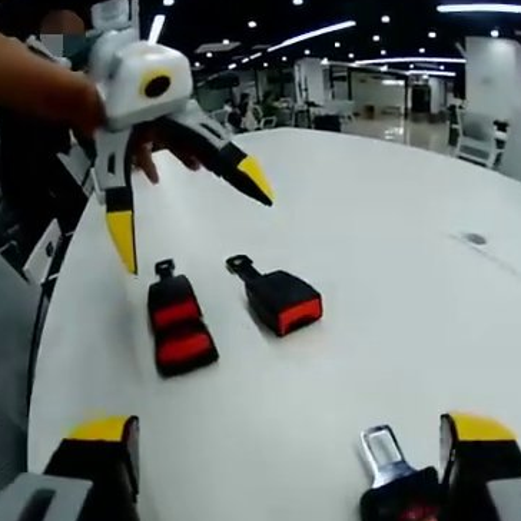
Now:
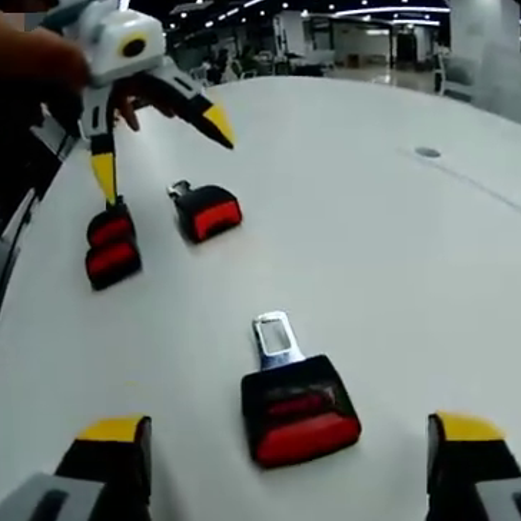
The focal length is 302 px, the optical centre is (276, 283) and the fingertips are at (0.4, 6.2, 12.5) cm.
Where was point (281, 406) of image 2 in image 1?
[401, 515]
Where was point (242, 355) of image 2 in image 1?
[346, 463]
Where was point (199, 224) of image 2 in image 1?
[283, 319]
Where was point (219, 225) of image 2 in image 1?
[301, 320]
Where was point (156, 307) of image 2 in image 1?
[244, 407]
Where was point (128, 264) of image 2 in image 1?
[204, 356]
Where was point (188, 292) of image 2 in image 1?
[278, 394]
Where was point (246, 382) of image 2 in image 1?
[368, 496]
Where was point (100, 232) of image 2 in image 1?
[164, 314]
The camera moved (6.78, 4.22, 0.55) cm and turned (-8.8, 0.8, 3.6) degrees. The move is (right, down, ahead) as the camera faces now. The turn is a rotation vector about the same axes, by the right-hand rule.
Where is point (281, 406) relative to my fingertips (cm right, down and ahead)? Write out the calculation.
Match in image 1: (401, 515)
Lens distortion: too large to triangulate
Depth ~ 11.9 cm
Right of the camera ~ 0.2 cm
Down from the camera ~ 5.1 cm
From the fingertips = (right, down, depth) - fingertips = (0.2, 5.1, 11.9) - (0.4, 6.2, 12.5) = (-0.2, -1.1, -0.6) cm
Between the fingers? maybe
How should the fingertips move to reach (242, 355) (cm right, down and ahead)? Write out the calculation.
Match in image 1: (346, 463)
Lens distortion: too large to triangulate
Depth ~ 17.4 cm
Right of the camera = (x - centre x) * depth / focal length = (242 - 276) * 17.4 / 302 = -2.0 cm
Down from the camera = (y - centre y) * depth / focal length = (355 - 283) * 17.4 / 302 = 4.1 cm
From the fingertips = (right, down, depth) - fingertips = (-2.0, 4.1, 17.4) - (0.4, 6.2, 12.5) = (-2.4, -2.1, 4.9) cm
Between the fingers? no
